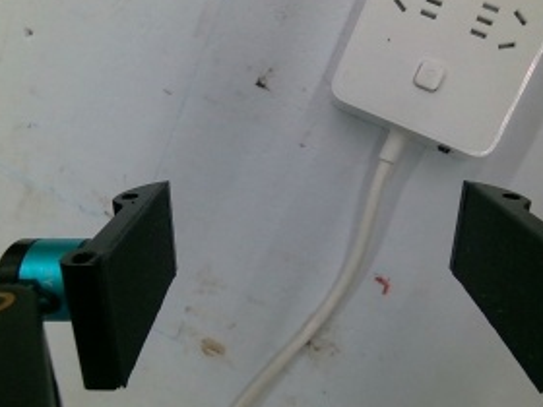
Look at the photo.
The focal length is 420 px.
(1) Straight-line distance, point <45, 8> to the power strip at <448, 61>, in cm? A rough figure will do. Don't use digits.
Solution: twenty-four centimetres
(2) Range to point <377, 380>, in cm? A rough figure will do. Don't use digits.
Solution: twenty-five centimetres
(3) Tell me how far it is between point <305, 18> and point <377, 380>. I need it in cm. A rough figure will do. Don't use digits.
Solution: twenty-one centimetres
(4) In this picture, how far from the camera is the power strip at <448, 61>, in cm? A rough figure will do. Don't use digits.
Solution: twenty centimetres
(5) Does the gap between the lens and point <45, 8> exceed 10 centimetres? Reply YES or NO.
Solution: YES
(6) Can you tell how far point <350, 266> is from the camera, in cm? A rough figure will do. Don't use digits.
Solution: twenty-four centimetres
